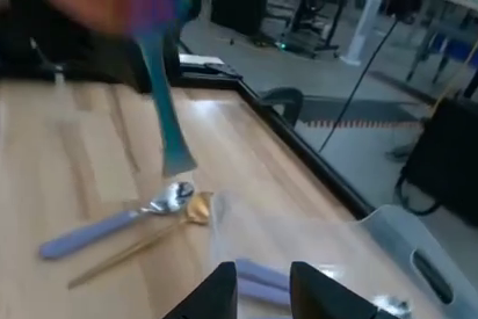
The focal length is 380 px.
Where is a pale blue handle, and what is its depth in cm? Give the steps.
Location: (64, 245)
Opposite edges: (41, 256), (137, 212)
Size in the image = √((137 - 41)² + (256 - 212)²) = 106 px
True size ≈ 9.5 cm
Distance = focal length · true size / size in the image = 380 · 9.5 / 106 = 34.1 cm
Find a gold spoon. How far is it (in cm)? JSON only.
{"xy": [197, 208], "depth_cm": 39.2}
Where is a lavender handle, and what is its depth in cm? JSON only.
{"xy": [254, 273], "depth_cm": 33.9}
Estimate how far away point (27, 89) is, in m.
0.530
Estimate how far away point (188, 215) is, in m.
0.390
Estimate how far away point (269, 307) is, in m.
0.321
